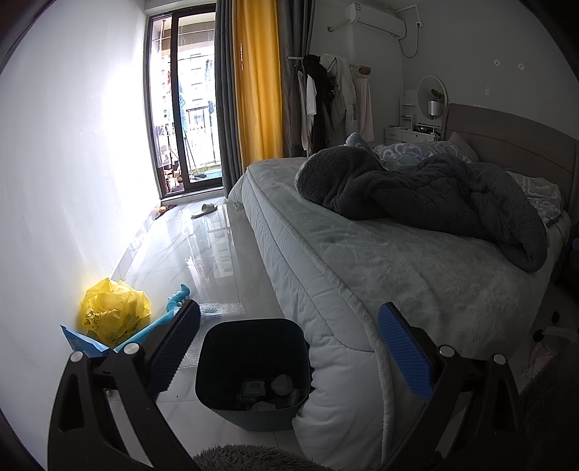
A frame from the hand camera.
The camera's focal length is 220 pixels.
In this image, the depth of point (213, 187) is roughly 2.27 m.
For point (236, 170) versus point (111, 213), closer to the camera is point (111, 213).
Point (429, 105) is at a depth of 1.69 m.
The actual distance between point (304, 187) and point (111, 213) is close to 1.20 m.
